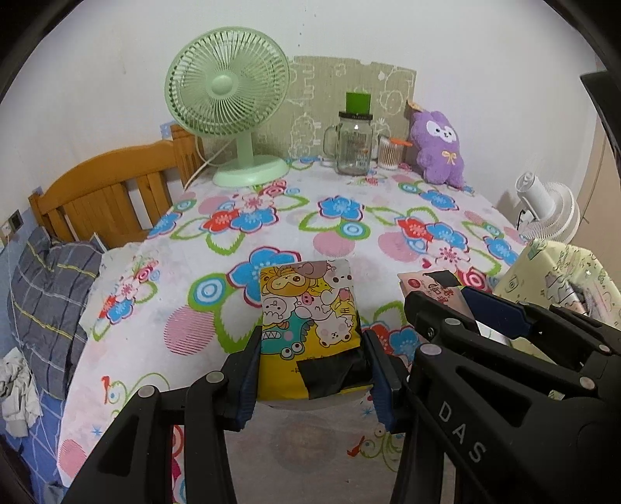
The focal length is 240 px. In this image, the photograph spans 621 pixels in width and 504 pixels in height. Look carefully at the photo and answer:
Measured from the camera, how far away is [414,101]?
47.3 cm

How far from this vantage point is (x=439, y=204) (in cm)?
40.5

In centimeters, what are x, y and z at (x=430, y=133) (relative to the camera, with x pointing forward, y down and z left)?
(45.4, -32.9, -28.1)

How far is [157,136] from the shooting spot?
47.8 centimetres

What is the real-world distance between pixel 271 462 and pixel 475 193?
65.1cm

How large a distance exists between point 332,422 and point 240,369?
108 mm

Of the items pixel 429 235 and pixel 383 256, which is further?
pixel 429 235

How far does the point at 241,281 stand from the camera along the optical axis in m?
0.252

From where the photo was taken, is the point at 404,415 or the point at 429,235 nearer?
the point at 404,415

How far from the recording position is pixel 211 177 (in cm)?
49.3

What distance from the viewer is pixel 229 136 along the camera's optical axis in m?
0.361

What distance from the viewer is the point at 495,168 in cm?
58.6

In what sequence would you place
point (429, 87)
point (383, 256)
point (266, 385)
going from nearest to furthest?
point (266, 385) → point (383, 256) → point (429, 87)

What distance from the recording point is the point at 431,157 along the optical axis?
0.464 meters

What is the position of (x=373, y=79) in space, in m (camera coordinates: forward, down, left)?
(0.439, -0.478, -0.150)

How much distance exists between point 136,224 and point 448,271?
0.866 m

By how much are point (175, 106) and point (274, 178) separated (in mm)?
256
